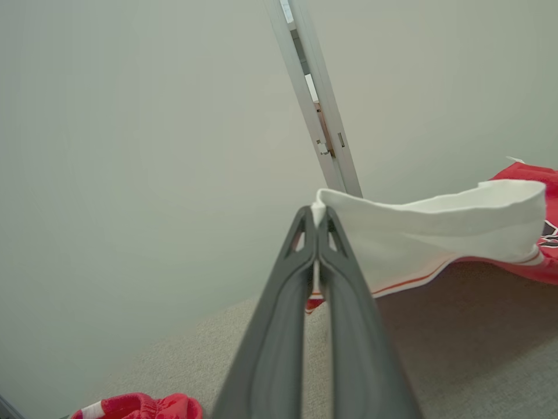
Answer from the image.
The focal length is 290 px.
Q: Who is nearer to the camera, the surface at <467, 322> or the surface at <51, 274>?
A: The surface at <467, 322>.
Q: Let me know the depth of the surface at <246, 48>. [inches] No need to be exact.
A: 23 in.
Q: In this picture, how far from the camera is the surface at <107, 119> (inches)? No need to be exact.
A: 24 in.
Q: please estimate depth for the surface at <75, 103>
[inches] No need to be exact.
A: 23 in.
